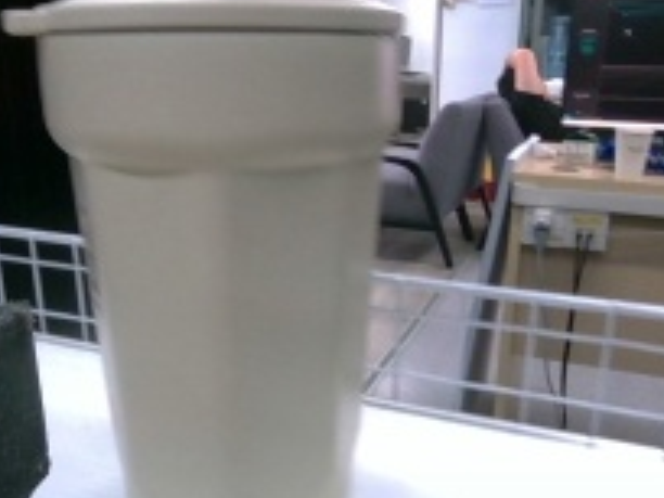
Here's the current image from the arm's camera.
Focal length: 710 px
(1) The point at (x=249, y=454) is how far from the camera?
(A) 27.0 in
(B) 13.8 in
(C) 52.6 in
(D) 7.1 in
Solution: (D)
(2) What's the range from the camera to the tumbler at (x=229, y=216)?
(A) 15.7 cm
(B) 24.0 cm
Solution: (A)
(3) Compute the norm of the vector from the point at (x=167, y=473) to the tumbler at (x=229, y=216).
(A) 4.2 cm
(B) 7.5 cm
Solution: (B)
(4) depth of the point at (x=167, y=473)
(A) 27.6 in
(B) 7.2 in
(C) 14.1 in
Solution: (B)
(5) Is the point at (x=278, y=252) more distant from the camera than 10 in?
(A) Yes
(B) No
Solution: (B)
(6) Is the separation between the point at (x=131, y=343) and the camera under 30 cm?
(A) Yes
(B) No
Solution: (A)
